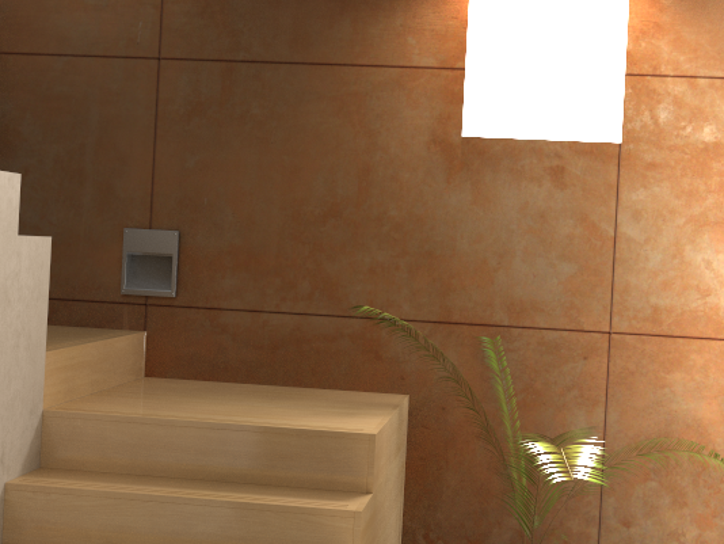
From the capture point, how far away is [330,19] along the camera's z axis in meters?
4.64

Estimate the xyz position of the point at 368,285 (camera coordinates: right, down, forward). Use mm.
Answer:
(24, 52, 4637)

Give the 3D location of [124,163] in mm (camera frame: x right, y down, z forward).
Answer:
(-941, -430, 4764)

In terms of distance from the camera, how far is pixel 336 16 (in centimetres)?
464

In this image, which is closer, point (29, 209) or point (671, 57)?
point (671, 57)

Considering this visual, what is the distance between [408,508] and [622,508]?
808 millimetres

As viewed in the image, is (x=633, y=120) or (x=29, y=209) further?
(x=29, y=209)

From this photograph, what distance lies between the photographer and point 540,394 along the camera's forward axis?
4552 millimetres

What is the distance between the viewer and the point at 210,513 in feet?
11.3

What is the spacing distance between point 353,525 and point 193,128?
195 cm

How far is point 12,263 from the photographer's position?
3.49 m

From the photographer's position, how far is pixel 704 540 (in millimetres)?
4478

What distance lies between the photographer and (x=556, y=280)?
454cm

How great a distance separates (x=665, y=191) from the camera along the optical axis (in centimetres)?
448

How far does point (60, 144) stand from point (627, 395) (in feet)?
7.94

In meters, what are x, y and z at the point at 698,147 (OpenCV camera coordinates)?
(1.26, -0.47, 4.46)

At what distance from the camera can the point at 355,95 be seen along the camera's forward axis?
15.2 ft

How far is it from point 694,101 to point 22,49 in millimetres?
2638

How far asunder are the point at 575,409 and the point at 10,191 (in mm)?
2241

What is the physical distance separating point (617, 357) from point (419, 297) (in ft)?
2.55
